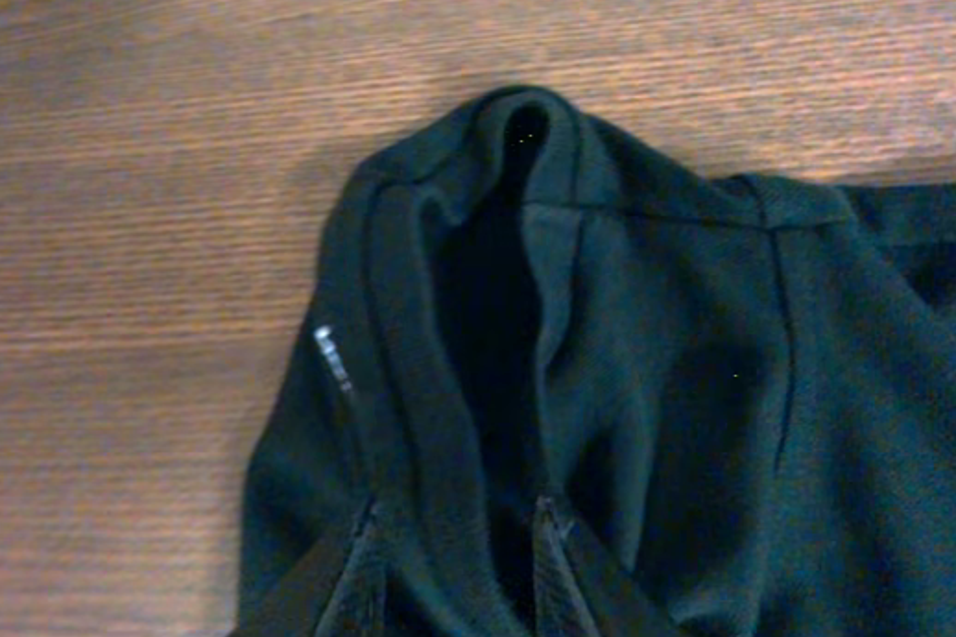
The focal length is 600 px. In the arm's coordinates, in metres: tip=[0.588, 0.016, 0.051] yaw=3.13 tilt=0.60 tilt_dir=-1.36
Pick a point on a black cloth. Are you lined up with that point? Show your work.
Black cloth: pixel (659, 421)
Going straight down, the gripper lands at: (487, 484)
Gap right in the picture ≈ 0.039 m
Gap up in the picture ≈ 0.015 m
Picture right, in the arm's axes = (cos(yaw), sin(yaw)) = (cos(3.13), sin(3.13)) = (-1.000, 0.012)
Picture up, in the arm's axes = (-sin(yaw), cos(yaw)) = (-0.012, -1.000)
Move = gap right × picture right + gap up × picture up = 0.039 × (-1.000, 0.012) + 0.015 × (-0.012, -1.000) = (-0.039, -0.015) m
New position = tip + move = (0.588, 0.016) + (-0.039, -0.015) = (0.549, 0.001) m
Distance to move = √((-0.039)² + (-0.015)²) = 0.042 m
Lined up (within 0.02 m)? 0.042 ≥ 0.02, so no
